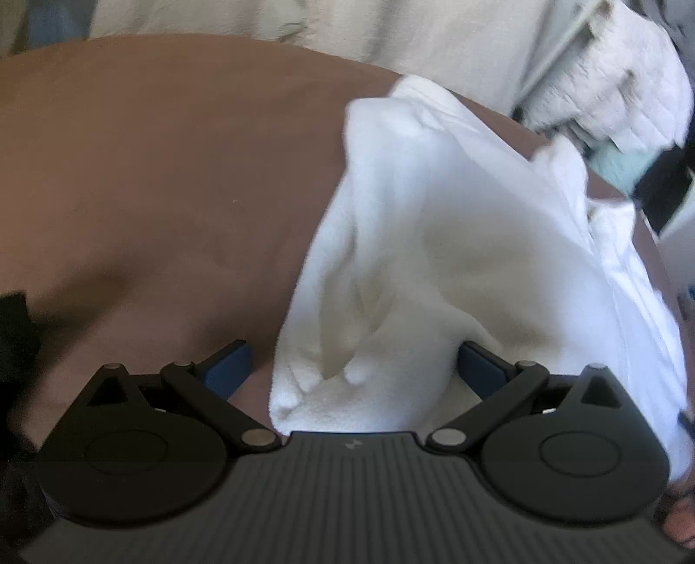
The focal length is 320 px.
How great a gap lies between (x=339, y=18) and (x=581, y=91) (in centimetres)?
66.7

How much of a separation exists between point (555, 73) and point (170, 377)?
99.9 centimetres

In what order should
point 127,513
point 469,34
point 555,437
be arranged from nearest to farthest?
1. point 127,513
2. point 555,437
3. point 469,34

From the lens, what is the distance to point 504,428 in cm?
6.2

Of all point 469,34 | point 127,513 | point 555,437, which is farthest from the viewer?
point 469,34

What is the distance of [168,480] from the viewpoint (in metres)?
0.04

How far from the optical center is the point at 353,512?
0.04 m

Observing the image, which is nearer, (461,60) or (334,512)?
(334,512)

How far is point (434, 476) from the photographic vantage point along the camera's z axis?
5.2cm

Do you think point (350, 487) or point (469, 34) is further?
point (469, 34)

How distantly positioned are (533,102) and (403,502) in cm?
99.5

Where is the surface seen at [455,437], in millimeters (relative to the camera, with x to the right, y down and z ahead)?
(22, 33, 64)

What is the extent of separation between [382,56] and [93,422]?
0.56 metres

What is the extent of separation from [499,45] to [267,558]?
66.3cm

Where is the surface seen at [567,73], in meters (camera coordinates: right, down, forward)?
(0.567, -0.567, 0.573)

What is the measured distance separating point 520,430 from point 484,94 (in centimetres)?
62.3

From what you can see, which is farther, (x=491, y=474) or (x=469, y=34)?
(x=469, y=34)

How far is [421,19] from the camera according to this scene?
1.237 feet

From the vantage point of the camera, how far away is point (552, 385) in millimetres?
85

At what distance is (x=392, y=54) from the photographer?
0.42m

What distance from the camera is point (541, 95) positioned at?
2.195ft

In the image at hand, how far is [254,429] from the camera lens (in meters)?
0.07

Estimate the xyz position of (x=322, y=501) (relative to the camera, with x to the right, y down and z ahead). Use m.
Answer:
(-0.005, 0.037, 0.047)
